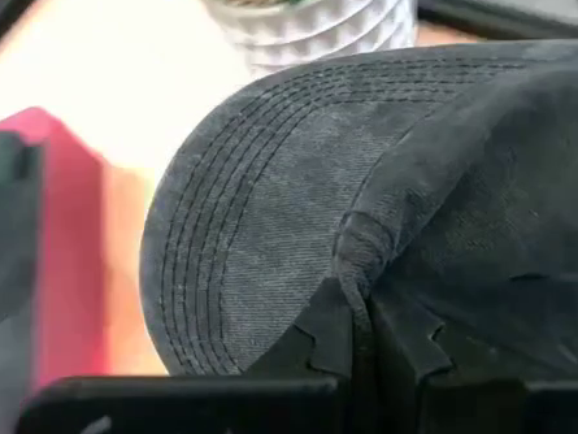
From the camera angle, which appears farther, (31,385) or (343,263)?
(31,385)

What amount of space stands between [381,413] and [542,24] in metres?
0.31

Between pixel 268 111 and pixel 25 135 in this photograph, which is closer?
pixel 268 111

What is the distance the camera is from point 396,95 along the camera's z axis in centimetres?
12.3

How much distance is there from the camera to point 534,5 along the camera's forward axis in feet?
0.96

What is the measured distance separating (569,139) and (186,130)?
12.69 inches

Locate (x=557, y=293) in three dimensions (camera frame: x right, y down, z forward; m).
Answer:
(0.075, 0.021, 0.112)

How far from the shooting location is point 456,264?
0.11 meters

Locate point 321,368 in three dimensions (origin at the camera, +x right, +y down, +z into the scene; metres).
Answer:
(0.005, 0.022, 0.060)

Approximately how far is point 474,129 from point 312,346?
7.3 cm

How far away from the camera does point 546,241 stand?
109 millimetres

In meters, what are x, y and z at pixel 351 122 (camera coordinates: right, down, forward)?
(0.018, -0.027, 0.123)

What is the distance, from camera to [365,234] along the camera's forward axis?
0.320 ft

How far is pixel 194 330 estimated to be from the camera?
0.387 ft

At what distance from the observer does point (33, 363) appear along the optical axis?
0.30 m

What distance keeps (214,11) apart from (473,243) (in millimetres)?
198

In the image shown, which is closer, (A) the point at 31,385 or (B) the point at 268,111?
(B) the point at 268,111

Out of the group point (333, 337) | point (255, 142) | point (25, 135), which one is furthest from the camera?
point (25, 135)

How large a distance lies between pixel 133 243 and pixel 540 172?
0.32m

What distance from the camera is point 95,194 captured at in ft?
1.22

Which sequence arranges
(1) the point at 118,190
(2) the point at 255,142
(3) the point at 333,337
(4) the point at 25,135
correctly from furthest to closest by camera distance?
(1) the point at 118,190
(4) the point at 25,135
(2) the point at 255,142
(3) the point at 333,337

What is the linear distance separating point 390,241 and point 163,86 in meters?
0.37

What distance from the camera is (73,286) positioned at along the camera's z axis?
1.023 feet
